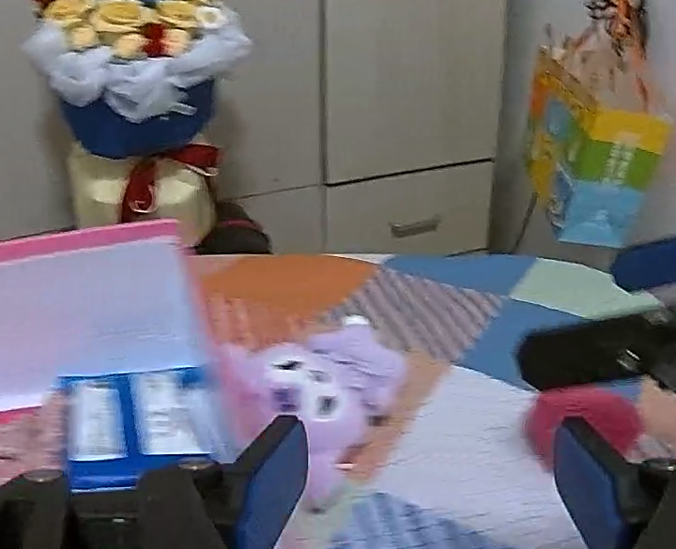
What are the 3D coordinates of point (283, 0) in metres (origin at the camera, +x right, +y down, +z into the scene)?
(-0.092, -0.419, 1.018)

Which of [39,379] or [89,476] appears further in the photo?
[39,379]

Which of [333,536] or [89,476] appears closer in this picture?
[89,476]

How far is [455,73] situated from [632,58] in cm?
39.2

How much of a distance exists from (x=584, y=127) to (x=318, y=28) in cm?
45.7

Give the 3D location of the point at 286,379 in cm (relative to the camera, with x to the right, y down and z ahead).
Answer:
(-2.8, 5.7, 38.0)

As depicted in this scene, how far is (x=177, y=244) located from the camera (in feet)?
1.271

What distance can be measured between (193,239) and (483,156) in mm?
619

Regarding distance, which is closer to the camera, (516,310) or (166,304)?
(166,304)

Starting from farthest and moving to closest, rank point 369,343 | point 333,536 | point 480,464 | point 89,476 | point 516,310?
point 516,310 → point 369,343 → point 480,464 → point 333,536 → point 89,476

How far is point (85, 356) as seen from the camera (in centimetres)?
42.2

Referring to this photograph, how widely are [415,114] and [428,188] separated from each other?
0.486 ft

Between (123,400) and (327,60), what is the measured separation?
0.837m

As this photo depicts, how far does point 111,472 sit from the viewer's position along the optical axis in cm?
31.1

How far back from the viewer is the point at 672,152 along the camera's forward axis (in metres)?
0.846

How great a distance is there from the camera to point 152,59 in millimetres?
728

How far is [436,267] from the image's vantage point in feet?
2.013

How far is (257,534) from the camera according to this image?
106 mm

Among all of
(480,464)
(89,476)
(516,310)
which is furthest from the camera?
(516,310)

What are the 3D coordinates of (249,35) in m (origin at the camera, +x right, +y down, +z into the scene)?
(-0.141, -0.363, 1.024)

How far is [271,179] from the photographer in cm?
114.6

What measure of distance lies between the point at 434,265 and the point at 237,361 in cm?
27.9

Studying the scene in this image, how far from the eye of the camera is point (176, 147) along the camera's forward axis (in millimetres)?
841
